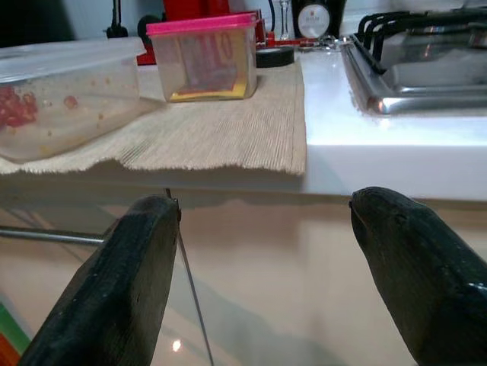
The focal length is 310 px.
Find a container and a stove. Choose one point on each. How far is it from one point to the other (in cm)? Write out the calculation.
Container: at (205, 56), depth ≈ 28.0 cm
Stove: at (393, 69), depth ≈ 25.3 cm
Gap in the image plane ≈ 15.8 cm
Depth gap = 28.0 - 25.3 = 2.7 cm
Total distance = √(gap in the image plane² + depth gap²) = √(15.8² + 2.7²) = 16.0 cm
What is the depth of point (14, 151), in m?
0.21
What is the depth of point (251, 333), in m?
0.33
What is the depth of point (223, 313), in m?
0.32
